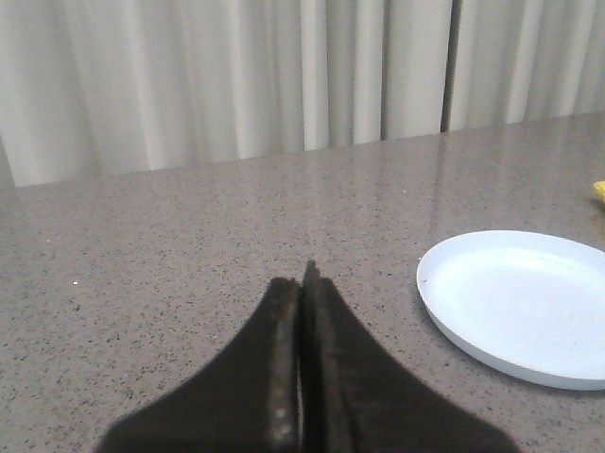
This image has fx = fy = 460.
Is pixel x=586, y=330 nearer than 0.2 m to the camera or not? nope
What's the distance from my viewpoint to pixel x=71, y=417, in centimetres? Depth: 29.4 cm.
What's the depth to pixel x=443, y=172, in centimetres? Somewhere near 64.6 cm.
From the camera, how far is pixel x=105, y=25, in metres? The camera is 0.611 m from pixel x=105, y=25.
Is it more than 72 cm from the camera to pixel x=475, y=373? nope
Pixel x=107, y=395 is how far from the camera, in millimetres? It's 308 mm away.
